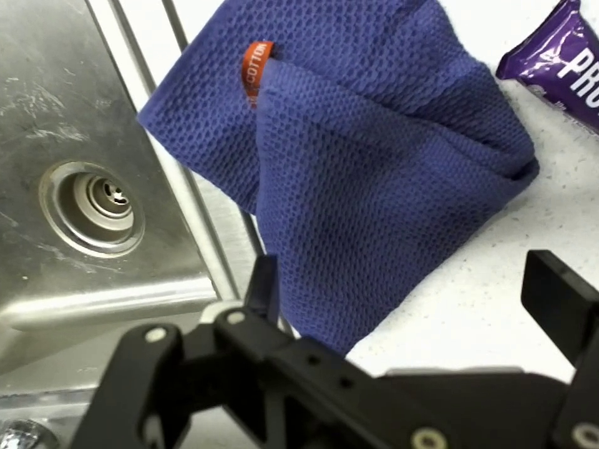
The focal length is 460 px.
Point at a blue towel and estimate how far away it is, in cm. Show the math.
Location: (374, 161)
Opposite edges: (243, 208), (461, 46)
Size in the image = sqrt((461 - 243)**2 + (208 - 46)**2) = 272 px
Real size ~ 16.2 cm
Distance from the camera = focal length * real size / size in the image = 460 * 16.2 / 272 = 27.4 cm
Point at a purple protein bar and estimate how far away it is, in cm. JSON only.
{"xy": [559, 63], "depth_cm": 22.7}
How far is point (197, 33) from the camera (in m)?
0.263
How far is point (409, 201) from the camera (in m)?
0.271
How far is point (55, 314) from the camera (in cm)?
55.2
